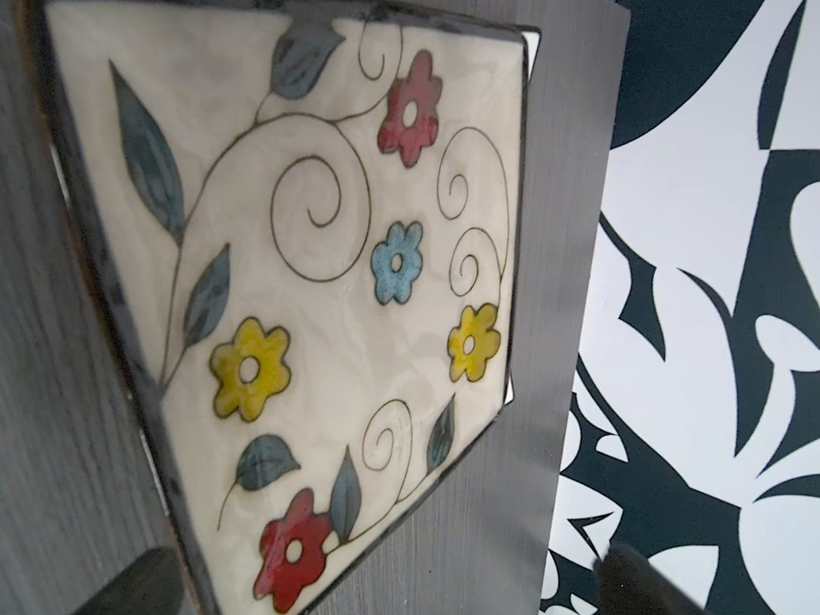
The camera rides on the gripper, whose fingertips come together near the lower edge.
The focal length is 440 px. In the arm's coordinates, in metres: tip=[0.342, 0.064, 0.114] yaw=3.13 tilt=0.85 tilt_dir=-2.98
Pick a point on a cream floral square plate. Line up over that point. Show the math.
Cream floral square plate: pixel (286, 134)
Going straight down, the gripper lands at: (209, 443)
Offset right in the image ≈ 0.040 m
Offset up in the image ≈ 0.086 m
Image right, in the arm's axes = (cos(yaw), sin(yaw)) = (cos(3.13), sin(3.13)) = (-1.000, 0.012)
Image up, in the arm's axes = (-sin(yaw), cos(yaw)) = (-0.012, -1.000)
Move = offset right × image right + offset up × image up = 0.040 × (-1.000, 0.012) + 0.086 × (-0.012, -1.000) = (-0.041, -0.086) m
Target = tip + move = (0.342, 0.064) + (-0.041, -0.086) = (0.301, -0.022) m
Length of the move = √((-0.041)² + (-0.086)²) = 0.095 m
Already lined up (within 0.02 m)? 0.095 ≥ 0.02, so no
